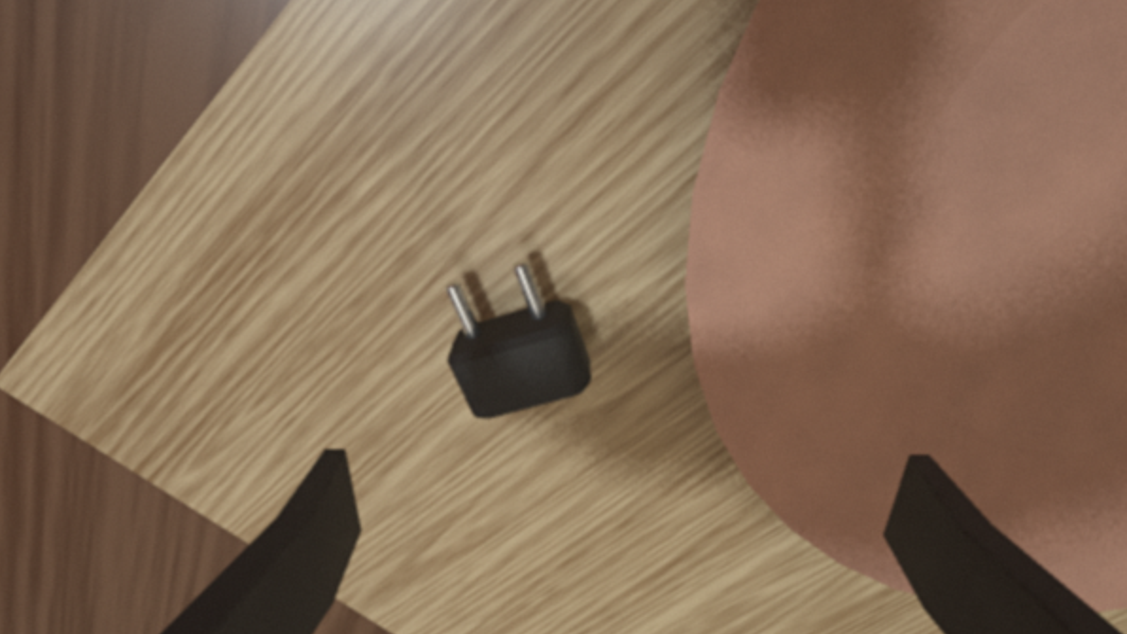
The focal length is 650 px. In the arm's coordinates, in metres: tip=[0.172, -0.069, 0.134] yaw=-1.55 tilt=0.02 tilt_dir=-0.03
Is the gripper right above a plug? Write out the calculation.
Plug: at (517, 352)
Spot straight below the gripper: (608, 315)
Gap right in the picture ~ -0.025 m
Gap up in the picture ~ 0.000 m
Picture right, in the arm's axes = (cos(yaw), sin(yaw)) = (cos(-1.55), sin(-1.55)) = (0.021, -1.000)
Picture up, in the arm's axes = (-sin(yaw), cos(yaw)) = (1.000, 0.021)
Move = gap right * picture right + gap up * picture up = -0.025 * (0.021, -1.000) + 0.000 * (1.000, 0.021) = (-0.001, 0.025) m
New position = tip + move = (0.172, -0.069) + (-0.001, 0.025) = (0.171, -0.044) m
Length of the move = sqrt((-0.001)**2 + 0.025**2) = 0.025 m
Lined up (within 0.02 m)? 0.025 >= 0.02, so no
